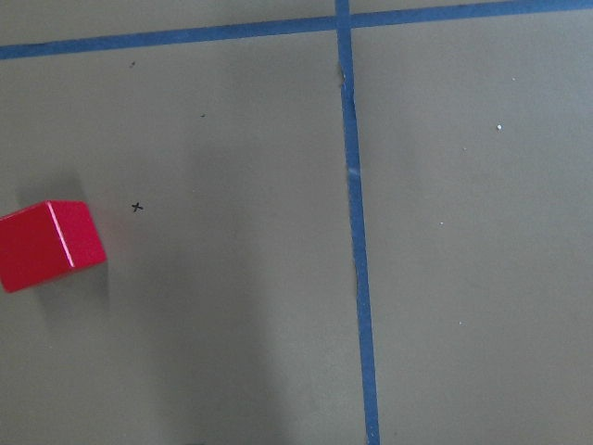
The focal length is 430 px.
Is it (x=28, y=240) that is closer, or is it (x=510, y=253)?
(x=28, y=240)

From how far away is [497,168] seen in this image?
1.062 ft

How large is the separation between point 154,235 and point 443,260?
22.2 centimetres

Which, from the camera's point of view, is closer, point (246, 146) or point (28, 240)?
point (28, 240)

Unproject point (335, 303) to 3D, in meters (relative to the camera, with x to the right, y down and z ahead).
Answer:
(0.029, 0.064, 0.331)

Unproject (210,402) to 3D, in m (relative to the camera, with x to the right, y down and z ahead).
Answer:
(-0.068, 0.142, 0.336)

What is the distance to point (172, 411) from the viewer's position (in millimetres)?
336

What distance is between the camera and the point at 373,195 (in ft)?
1.069

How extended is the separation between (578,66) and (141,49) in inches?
12.90

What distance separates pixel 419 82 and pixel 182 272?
0.753 feet

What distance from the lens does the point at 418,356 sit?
332 mm

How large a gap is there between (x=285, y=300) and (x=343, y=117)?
0.147 m

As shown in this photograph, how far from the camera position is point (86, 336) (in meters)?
0.334

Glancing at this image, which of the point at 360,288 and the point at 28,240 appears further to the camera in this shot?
the point at 360,288

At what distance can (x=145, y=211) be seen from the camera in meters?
0.328

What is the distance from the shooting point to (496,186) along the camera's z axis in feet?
1.065

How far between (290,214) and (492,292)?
16.6cm

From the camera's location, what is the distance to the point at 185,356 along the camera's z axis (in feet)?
1.096

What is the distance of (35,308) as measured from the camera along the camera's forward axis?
333 millimetres

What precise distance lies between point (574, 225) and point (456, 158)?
4.08 inches

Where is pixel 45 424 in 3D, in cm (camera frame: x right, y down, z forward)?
(-20.0, 16.1, 33.8)
